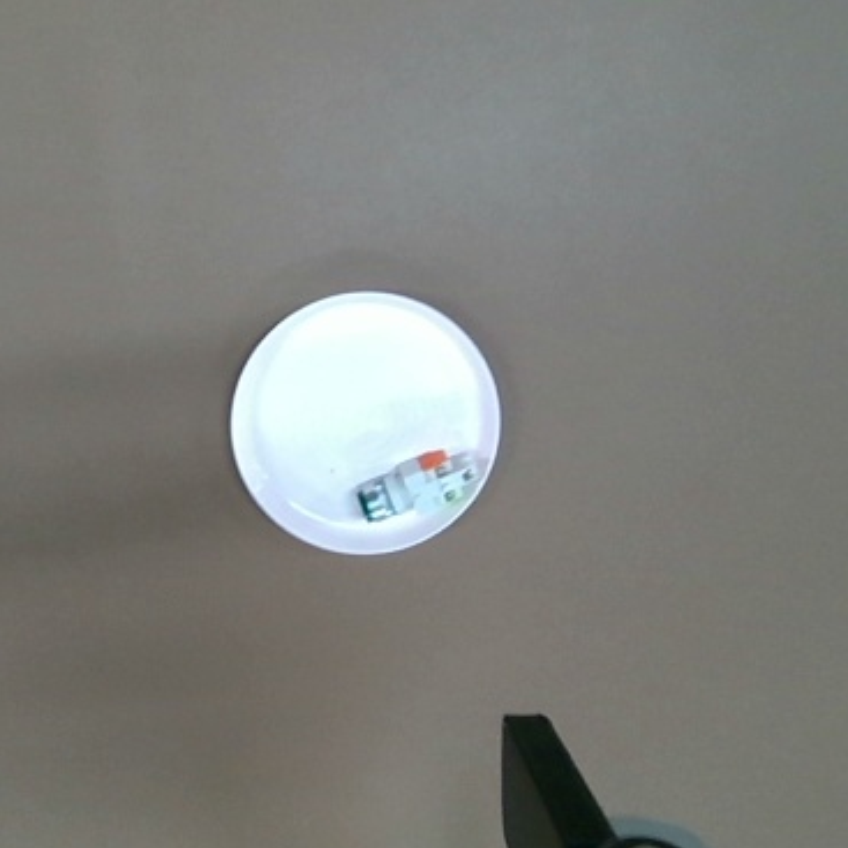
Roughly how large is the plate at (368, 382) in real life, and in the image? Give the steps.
True span ≈ 18.6 cm
Edges: (232, 422), (500, 422)
Span in the image = 500 − 232 = 268 px
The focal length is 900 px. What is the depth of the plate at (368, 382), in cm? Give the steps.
Depth = focal length × true span ÷ span in the image = 900 × 18.6 ÷ 268 = 62.5 cm
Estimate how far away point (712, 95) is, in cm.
58.8
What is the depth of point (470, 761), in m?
0.684
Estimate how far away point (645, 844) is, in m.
0.107
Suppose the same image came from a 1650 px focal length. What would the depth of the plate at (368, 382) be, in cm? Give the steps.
Depth = focal length × true span ÷ span in the image = 1650 × 18.6 ÷ 268 = 114.5 cm
